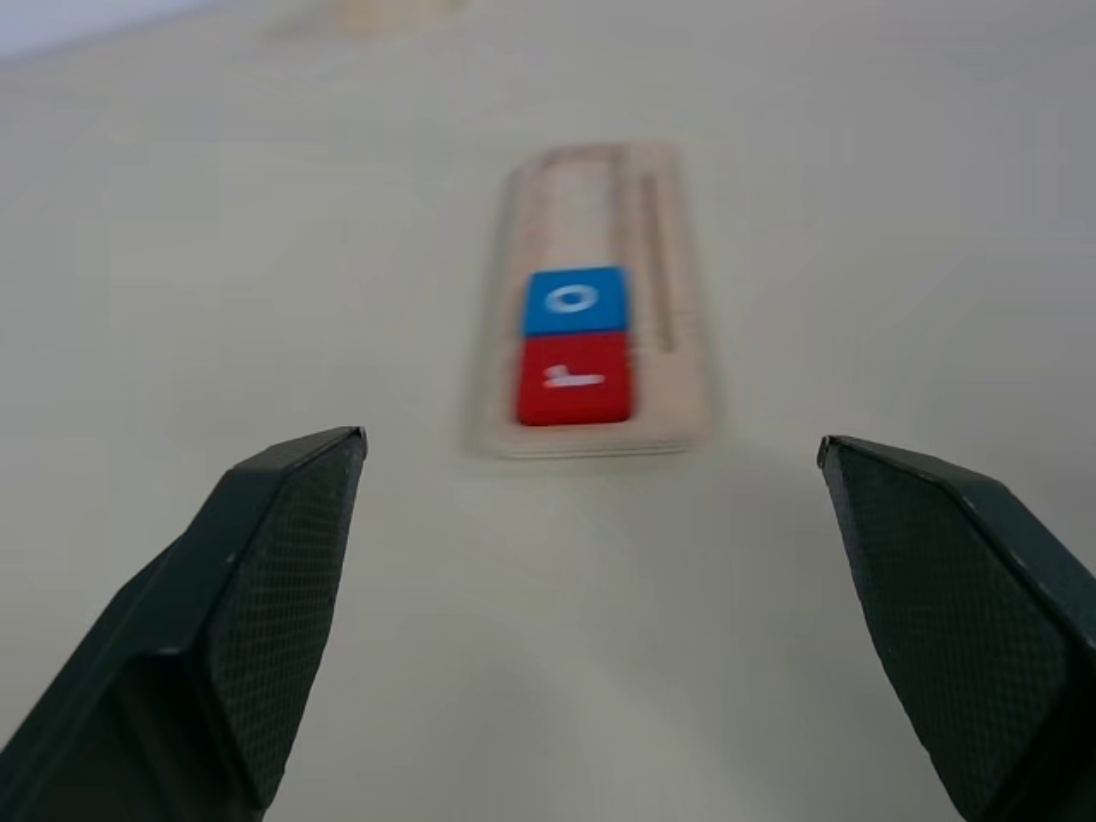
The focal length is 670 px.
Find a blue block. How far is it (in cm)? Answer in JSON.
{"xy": [576, 300], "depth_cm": 20.6}
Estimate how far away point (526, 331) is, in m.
0.199
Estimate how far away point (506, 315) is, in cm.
22.2
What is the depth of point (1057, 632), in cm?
5.7
